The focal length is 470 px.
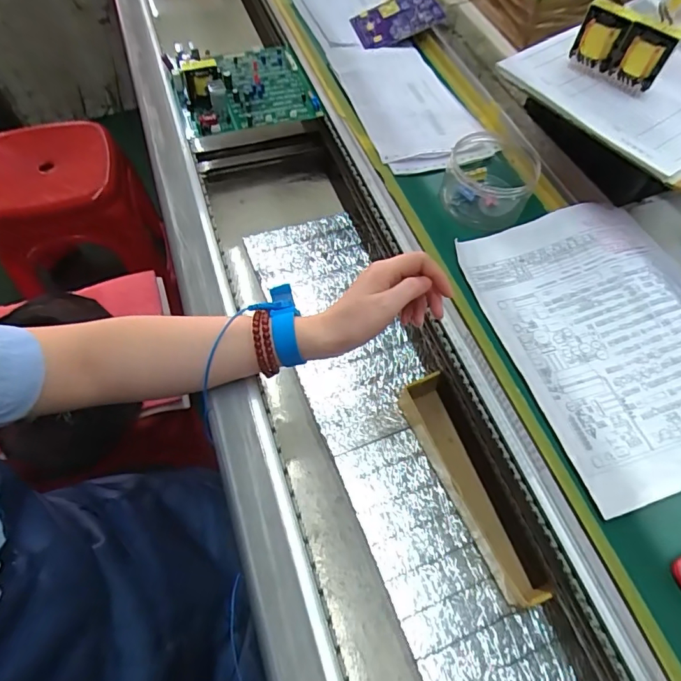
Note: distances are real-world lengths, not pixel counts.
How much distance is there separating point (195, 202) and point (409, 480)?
381mm

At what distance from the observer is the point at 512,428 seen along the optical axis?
404mm

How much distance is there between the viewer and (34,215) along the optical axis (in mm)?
954

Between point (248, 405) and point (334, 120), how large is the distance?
431mm

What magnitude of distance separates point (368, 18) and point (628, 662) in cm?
88.1

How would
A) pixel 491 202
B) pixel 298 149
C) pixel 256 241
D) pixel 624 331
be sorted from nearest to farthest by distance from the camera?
1. pixel 624 331
2. pixel 491 202
3. pixel 256 241
4. pixel 298 149

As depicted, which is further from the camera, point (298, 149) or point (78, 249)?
point (78, 249)

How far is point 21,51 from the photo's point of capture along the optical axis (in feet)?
5.035

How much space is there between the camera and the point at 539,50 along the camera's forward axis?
0.507 metres

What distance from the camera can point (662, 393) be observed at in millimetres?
416

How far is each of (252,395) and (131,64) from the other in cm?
54.6

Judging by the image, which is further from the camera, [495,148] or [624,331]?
[495,148]

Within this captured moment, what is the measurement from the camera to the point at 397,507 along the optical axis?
47.1cm

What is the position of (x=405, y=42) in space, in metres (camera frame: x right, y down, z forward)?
(0.102, -0.467, 0.734)

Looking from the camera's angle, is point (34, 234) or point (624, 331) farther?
point (34, 234)

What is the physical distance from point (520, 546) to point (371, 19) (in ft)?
2.601

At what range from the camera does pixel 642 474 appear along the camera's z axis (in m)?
0.382

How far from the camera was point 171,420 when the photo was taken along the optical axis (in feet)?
2.412

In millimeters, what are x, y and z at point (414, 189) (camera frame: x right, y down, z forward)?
(89, -182, 564)

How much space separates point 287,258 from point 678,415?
18.22 inches

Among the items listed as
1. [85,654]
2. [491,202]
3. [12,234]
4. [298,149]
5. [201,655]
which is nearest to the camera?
[85,654]

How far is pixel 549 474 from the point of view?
383 millimetres

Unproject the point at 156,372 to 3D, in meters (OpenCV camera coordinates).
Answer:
(-0.153, 0.026, 0.389)
